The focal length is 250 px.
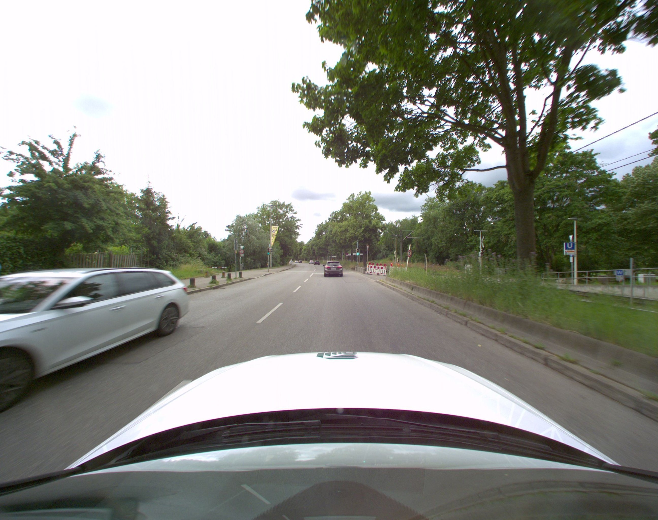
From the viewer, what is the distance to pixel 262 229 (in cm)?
5927

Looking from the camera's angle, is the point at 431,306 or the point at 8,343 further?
the point at 431,306

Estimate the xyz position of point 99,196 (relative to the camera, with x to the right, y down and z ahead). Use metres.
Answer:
(-14.30, -3.71, 15.01)

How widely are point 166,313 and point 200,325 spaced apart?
1031 mm

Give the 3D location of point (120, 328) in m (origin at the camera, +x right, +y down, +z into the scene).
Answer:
(-3.45, 1.11, 3.98)

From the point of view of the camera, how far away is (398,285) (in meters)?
13.0

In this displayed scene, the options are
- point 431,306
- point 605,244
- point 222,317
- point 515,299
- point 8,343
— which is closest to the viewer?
point 8,343

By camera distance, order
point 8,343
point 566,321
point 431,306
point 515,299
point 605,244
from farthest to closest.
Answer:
point 605,244
point 431,306
point 515,299
point 566,321
point 8,343

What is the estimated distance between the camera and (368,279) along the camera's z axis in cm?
1935

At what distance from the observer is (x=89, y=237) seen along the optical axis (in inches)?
585

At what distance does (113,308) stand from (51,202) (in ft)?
55.6

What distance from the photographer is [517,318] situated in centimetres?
471

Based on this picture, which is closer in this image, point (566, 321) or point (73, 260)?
point (566, 321)

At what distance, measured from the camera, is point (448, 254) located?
4562cm

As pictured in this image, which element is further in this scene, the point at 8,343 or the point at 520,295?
the point at 520,295

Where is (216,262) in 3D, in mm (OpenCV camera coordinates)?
(-20365, 654, 42670)

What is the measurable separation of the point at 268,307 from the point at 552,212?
30887 millimetres

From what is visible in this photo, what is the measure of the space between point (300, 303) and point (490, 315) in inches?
227

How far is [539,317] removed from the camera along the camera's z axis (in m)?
4.55

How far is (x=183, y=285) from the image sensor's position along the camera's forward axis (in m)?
5.90

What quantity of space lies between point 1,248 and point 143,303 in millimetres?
14561

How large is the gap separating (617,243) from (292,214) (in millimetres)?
55503

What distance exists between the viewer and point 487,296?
6109 mm
